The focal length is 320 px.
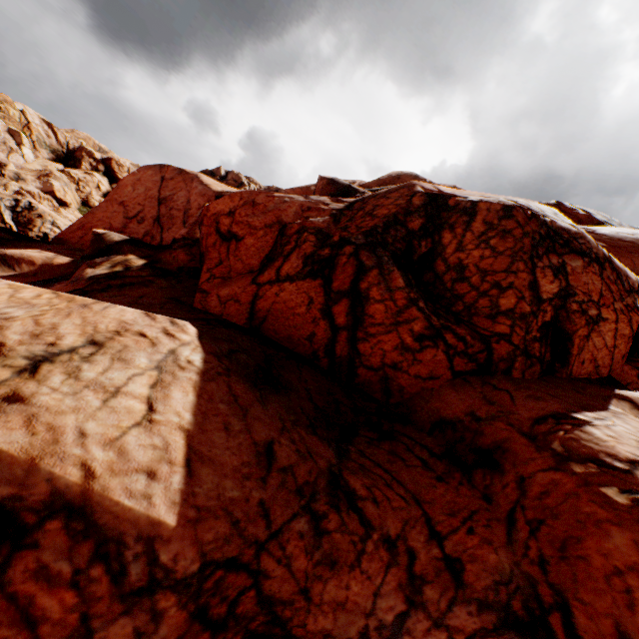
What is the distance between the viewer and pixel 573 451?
7059mm

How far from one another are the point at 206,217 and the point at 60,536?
13141 millimetres

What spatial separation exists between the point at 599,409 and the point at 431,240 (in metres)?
6.95

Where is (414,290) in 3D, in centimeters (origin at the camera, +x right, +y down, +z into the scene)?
(307, -95, 1027)

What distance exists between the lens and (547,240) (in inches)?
411

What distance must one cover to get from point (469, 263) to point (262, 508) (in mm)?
9488

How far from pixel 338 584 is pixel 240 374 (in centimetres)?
425

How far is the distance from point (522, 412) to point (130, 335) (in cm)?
938

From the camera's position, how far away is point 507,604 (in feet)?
19.6

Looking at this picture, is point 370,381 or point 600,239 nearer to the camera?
point 370,381

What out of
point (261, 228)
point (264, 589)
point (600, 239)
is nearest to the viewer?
point (264, 589)

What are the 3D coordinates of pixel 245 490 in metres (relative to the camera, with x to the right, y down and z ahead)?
(-1.21, 2.79, 5.20)

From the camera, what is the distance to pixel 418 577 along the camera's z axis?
6094 mm

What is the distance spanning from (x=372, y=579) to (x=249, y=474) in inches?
120

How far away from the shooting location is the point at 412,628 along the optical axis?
565 centimetres

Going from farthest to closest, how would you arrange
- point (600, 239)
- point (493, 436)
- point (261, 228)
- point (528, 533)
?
point (600, 239), point (261, 228), point (493, 436), point (528, 533)

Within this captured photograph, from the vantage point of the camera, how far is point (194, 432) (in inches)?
214

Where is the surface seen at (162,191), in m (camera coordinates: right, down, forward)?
(-14.31, -11.68, 29.08)

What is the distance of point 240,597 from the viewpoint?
489 cm

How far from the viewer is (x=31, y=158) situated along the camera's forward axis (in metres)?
44.7

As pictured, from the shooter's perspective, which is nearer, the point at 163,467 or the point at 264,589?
the point at 163,467

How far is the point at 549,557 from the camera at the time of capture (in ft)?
20.3
